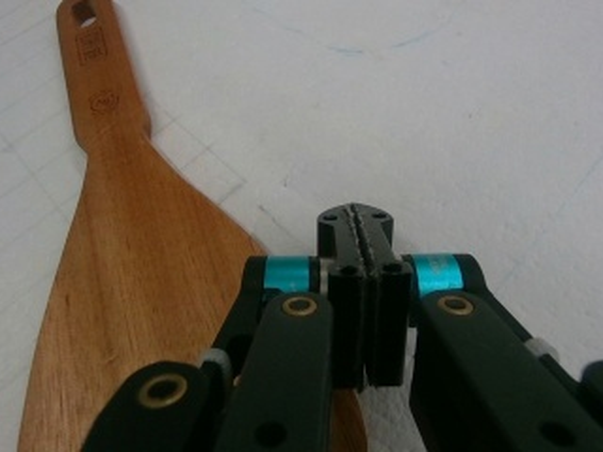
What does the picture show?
A black gripper with its jaws closed is above a white surface, beside a wooden spatula.

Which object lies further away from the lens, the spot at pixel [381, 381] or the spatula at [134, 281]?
It's the spatula at [134, 281].

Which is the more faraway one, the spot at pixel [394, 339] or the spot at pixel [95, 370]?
The spot at pixel [95, 370], by depth.

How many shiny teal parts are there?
There are two shiny teal parts.

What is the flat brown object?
It is a wooden spatula.

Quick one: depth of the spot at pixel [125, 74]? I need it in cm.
That's 15.0 cm.

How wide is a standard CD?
A standard CD is 12 centimetres across.

